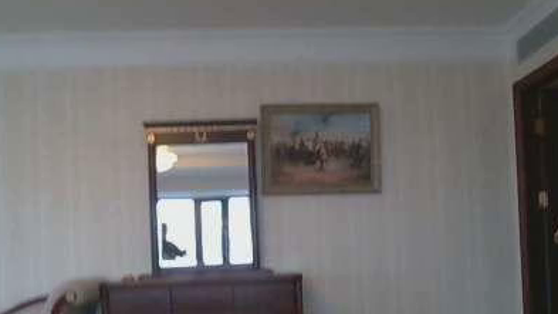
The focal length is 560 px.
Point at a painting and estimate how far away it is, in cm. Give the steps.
Position in the image: (318, 148)
Endpoints: (262, 150), (378, 147)
Apparent size = sqrt((378 - 262)**2 + (150 - 147)**2) = 116 px
Real size ~ 78.1 cm
Depth = focal length * real size / apparent size = 560 * 78.1 / 116 = 377.0 cm
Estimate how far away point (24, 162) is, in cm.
358.0
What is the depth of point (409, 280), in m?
3.77
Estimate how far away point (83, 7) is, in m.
3.22
